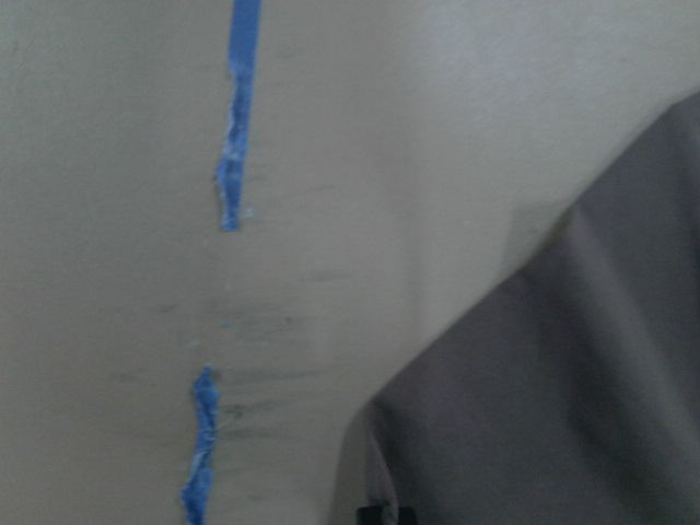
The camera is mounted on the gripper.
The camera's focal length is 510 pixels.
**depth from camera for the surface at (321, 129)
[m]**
0.179 m

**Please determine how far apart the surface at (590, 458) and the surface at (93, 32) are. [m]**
0.226 m

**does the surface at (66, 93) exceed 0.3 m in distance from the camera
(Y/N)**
N

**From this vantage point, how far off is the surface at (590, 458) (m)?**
0.168 m

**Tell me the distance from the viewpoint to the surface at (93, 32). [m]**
0.181 m

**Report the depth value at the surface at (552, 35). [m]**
0.184 m

